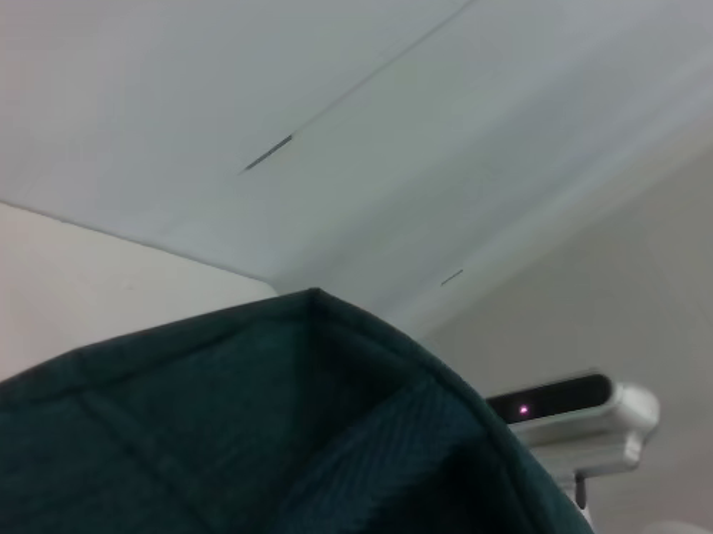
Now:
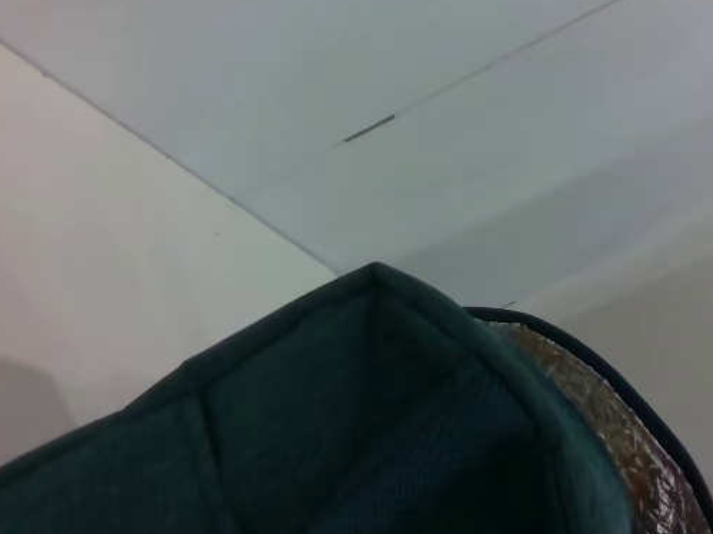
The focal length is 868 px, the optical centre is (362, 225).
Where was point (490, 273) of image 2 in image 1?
[430, 250]
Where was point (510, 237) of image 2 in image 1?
[442, 216]
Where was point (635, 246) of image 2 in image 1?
[568, 197]
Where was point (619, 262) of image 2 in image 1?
[556, 213]
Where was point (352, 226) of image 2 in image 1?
[277, 240]
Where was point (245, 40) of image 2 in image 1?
[116, 104]
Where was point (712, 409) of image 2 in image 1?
[668, 337]
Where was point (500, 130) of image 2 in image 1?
[405, 127]
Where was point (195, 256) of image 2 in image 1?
[110, 319]
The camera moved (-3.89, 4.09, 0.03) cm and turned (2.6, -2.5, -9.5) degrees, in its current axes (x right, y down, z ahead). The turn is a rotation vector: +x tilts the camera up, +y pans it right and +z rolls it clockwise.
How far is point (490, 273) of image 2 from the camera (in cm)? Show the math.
In image 1: (430, 250)
Lens distortion: small
With the camera's turn undone = (430, 250) rotated by (-2.6, 2.5, 9.5) degrees = (460, 304)
Disparity in y = 304 - 273 = 31 px
Pixels from centre = 304 - 225 = 79 px
Depth = (focal length · move down - pixels from centre · move ahead) / disparity = (868 · 4.09 - 79 · 0.03) / 31 = (3550.12 - 2.37) / 31 = 3547.75 / 31 = 114.4 cm
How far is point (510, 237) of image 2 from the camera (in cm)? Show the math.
In image 1: (442, 216)
Lens distortion: small
With the camera's turn undone = (442, 216) rotated by (-2.6, 2.5, 9.5) degrees = (477, 272)
Disparity in y = 272 - 237 = 35 px
Pixels from centre = 272 - 225 = 47 px
Depth = (focal length · move down - pixels from centre · move ahead) / disparity = (868 · 4.09 - 47 · 0.03) / 35 = (3550.12 - 1.41) / 35 = 3548.71 / 35 = 101.4 cm
